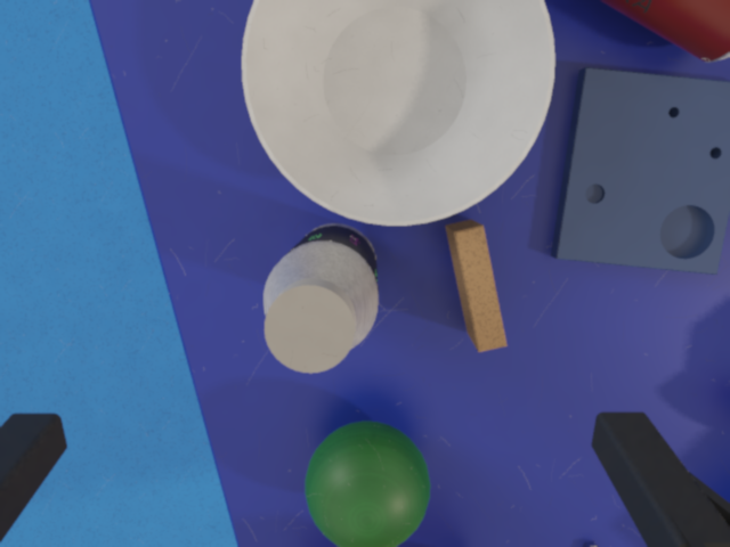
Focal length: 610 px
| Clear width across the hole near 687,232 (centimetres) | 3 centimetres |
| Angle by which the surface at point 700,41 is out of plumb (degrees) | 13° |
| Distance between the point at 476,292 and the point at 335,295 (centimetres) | 12 centimetres |
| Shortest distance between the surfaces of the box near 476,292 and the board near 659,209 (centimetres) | 4 centimetres |
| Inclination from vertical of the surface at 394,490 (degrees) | 55° |
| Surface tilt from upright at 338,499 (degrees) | 60° |
